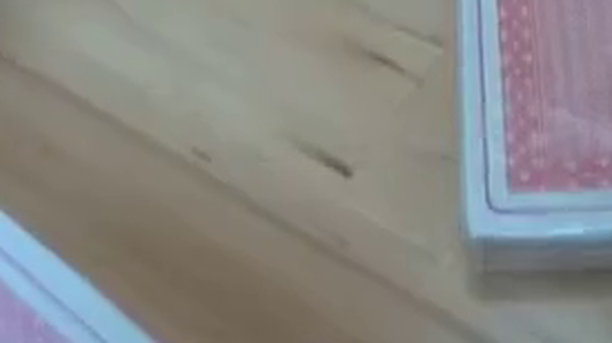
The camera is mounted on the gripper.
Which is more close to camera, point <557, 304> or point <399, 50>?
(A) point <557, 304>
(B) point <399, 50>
A
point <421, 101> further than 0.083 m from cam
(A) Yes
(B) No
A
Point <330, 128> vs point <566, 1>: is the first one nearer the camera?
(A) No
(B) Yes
A
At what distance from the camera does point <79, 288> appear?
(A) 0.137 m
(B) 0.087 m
A
